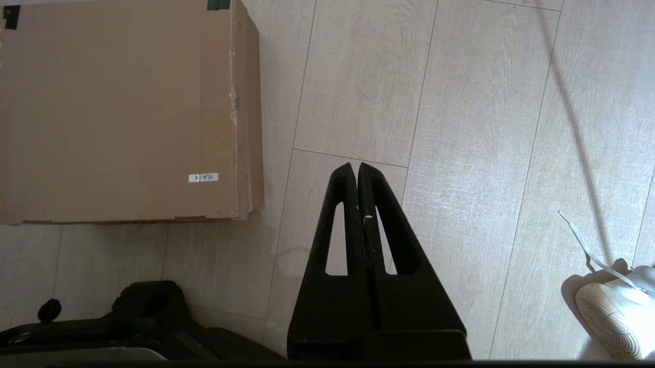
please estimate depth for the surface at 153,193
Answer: 17.6 inches
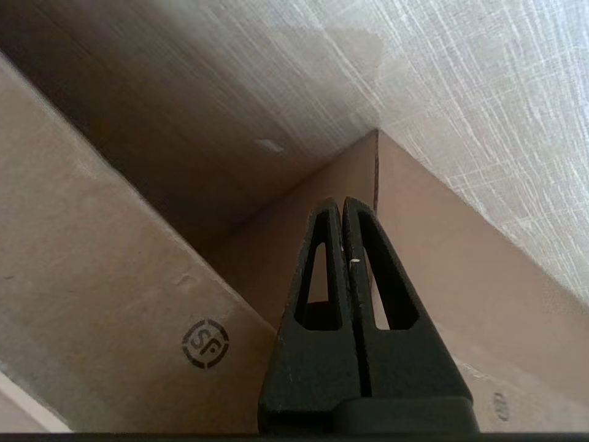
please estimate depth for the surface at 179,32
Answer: 6.7 inches
